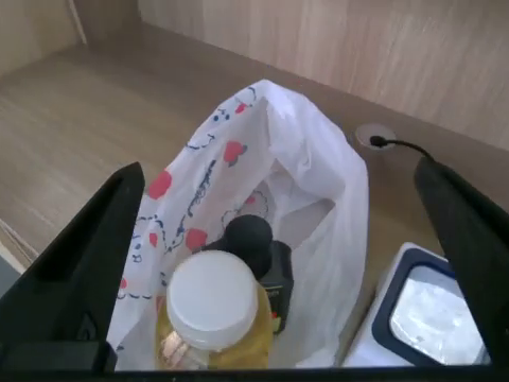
<question>To get to the bag at (266, 163), what vertical direction in the photo does the white cap at (212, 297) need to move in?</question>
<answer>up</answer>
<question>would the white cap at (212, 297) travel farther from the camera or closer to it on its way to the black bottle?</question>
<answer>farther</answer>
<question>If the gripper picked up the bag at (266, 163), would it bring it closer to the camera or farther from the camera to place it at the white cap at (212, 297)?</question>
<answer>closer</answer>
<question>Would you say the white cap at (212, 297) is wider than 0.053m? (Y/N)</question>
<answer>N</answer>
<question>With respect to the picture, does the bag at (266, 163) head down or up to reach the black bottle?</question>
<answer>down</answer>
